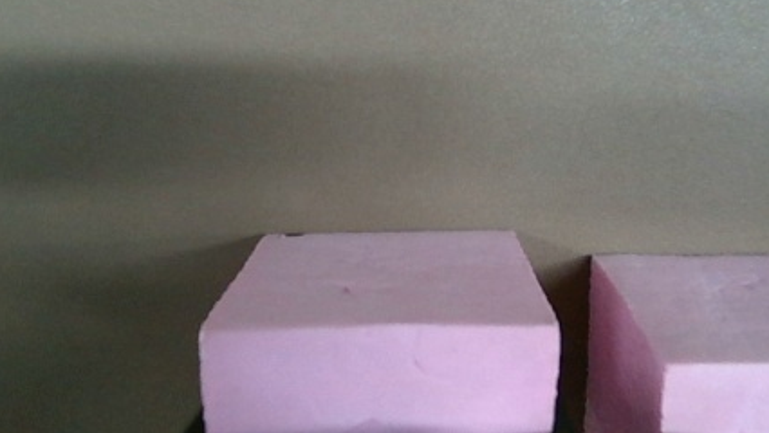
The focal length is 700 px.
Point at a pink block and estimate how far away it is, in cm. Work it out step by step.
Location: (379, 367)
Edges: (204, 407), (553, 407)
Span in pixels = 553 - 204 = 349 px
Real span ≈ 6.1 cm
Distance = focal length * real span / span in pixels = 700 * 6.1 / 349 = 12.2 cm
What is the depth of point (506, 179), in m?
0.173
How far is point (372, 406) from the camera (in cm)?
12.3
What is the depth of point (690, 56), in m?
0.168
